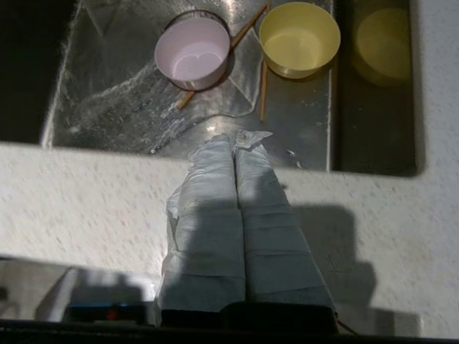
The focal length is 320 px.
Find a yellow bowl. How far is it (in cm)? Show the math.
Pixel: (299, 26)
Edge pixels: (262, 47), (339, 30)
Apparent size = sqrt((339 - 262)^2 + (47 - 30)^2) = 79 px
Real size ≈ 11.7 cm
Depth = focal length * real size / apparent size = 320 * 11.7 / 79 = 47.4 cm
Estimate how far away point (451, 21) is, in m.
0.279
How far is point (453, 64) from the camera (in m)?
0.269
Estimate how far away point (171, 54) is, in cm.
53.0
